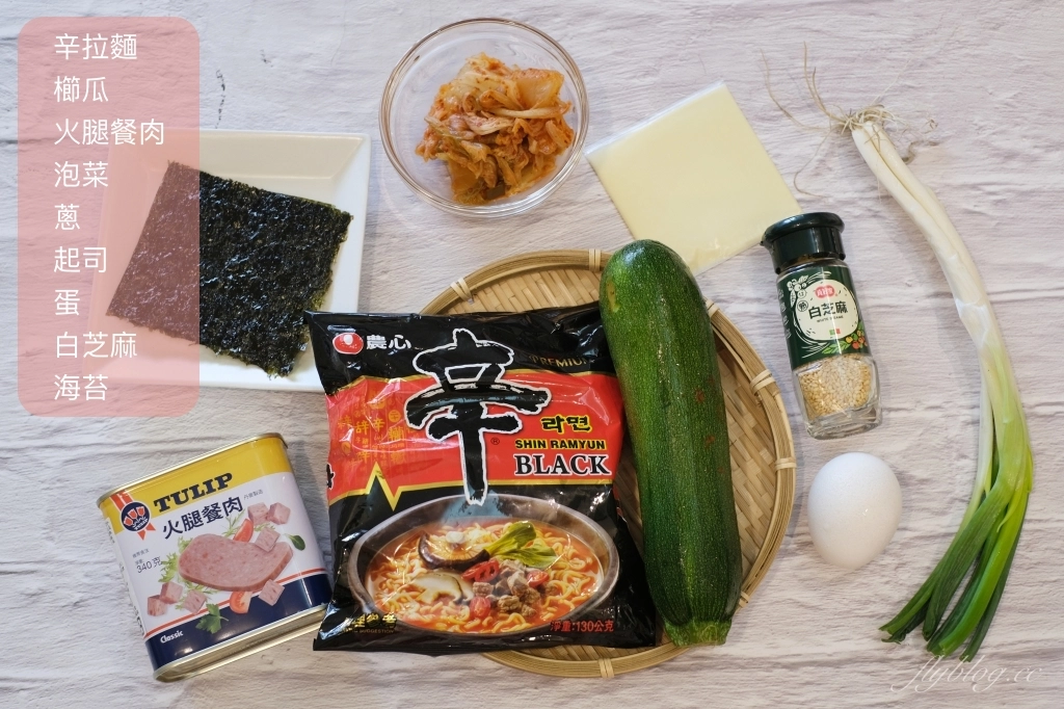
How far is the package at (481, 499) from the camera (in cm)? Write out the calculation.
Endpoints: (315, 639), (657, 639)
Physical span ~ 16.4 cm
Apparent span = 657 - 315 = 342 px
Focal length ~ 1560 px
Depth = focal length * physical span / apparent span = 1560 * 16.4 / 342 = 74.8 cm
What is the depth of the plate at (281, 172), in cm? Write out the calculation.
Endpoints: (285, 133), (285, 391)
Physical span ~ 13.8 cm
Apparent span = 391 - 133 = 258 px
Depth = focal length * physical span / apparent span = 1560 * 13.8 / 258 = 83.4 cm
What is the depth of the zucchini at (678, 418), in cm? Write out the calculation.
Endpoints: (643, 239), (711, 645)
Physical span ~ 19.5 cm
Apparent span = sqrt((711 - 643)**2 + (645 - 239)**2) = 412 px
Depth = focal length * physical span / apparent span = 1560 * 19.5 / 412 = 73.8 cm
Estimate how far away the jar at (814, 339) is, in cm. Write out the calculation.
Endpoints: (797, 215), (847, 436)
Physical span ~ 11.3 cm
Apparent span = sqrt((847 - 797)**2 + (436 - 215)**2) = 227 px
Depth = focal length * physical span / apparent span = 1560 * 11.3 / 227 = 77.7 cm
